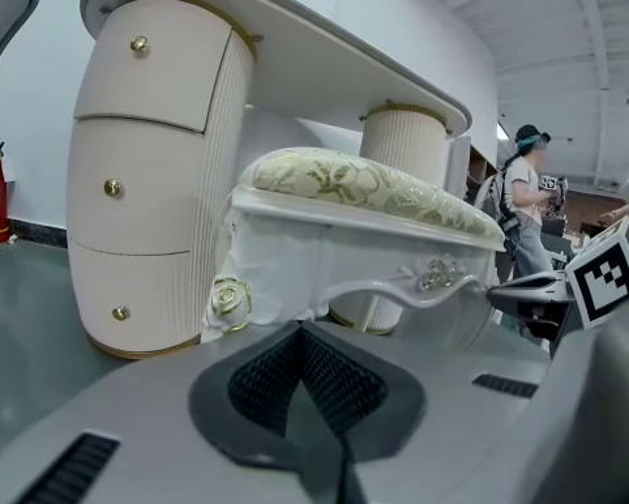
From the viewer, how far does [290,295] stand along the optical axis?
0.102m

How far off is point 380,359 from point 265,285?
61 millimetres

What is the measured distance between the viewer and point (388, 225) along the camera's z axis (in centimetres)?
10.8

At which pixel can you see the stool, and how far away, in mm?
[360,189], 97 mm

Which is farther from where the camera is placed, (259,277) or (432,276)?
(432,276)

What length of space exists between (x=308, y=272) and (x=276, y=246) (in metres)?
0.023

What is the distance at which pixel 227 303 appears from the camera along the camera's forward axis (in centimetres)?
8.7

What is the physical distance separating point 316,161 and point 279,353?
0.305ft

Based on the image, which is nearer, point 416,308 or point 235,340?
point 235,340

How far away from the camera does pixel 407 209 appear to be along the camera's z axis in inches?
4.53

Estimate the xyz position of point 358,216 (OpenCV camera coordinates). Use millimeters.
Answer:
(23, -18, 99)

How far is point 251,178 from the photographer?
8.2 cm

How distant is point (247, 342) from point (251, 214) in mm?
61

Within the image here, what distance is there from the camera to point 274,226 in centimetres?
9.0

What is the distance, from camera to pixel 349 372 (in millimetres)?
76

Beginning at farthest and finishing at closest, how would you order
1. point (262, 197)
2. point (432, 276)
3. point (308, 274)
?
point (432, 276) → point (308, 274) → point (262, 197)

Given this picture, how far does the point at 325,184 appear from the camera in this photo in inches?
3.52

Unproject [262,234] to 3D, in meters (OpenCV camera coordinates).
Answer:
(-0.024, -0.008, 0.091)
